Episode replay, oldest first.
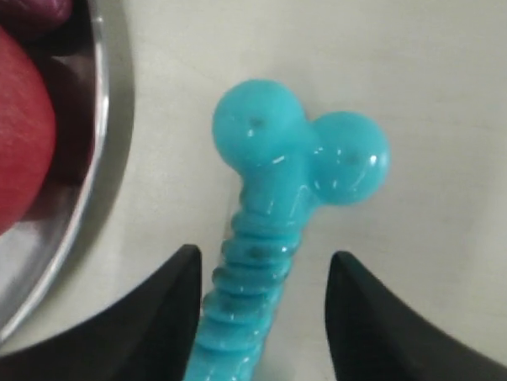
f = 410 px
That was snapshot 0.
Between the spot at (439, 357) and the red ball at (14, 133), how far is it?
Looks like 4.1 inches.
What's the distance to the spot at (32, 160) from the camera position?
Close to 4.4 inches.
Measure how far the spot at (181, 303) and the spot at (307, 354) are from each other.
Straight line: 1.3 inches.
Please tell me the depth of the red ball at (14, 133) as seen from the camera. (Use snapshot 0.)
It's roughly 4.1 inches from the lens.
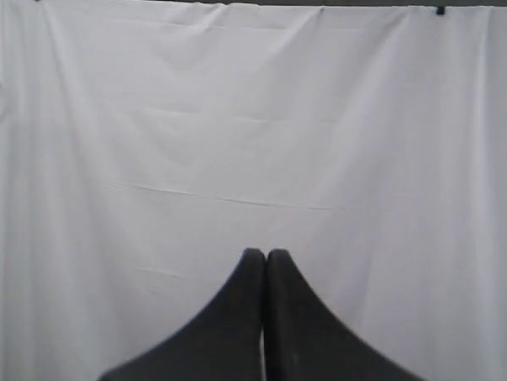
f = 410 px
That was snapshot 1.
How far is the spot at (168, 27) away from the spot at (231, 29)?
Around 5.6 inches, point to point.
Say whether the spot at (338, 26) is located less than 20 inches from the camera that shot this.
No.
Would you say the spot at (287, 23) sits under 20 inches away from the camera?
No.
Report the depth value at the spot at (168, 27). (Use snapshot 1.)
Somewhere near 34.9 inches.
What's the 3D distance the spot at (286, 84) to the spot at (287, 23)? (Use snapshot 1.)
~4.7 inches
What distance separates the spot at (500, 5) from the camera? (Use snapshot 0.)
That's 6.1 inches.
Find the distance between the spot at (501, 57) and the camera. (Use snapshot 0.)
6.2 inches from the camera.
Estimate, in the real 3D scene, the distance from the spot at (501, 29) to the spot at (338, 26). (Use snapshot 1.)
Best guess: 11.3 inches.
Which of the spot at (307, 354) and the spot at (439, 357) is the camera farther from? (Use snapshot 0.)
The spot at (307, 354) is more distant.
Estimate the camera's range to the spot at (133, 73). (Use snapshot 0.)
The depth is 6.2 inches.
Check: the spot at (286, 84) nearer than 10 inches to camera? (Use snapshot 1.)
No.
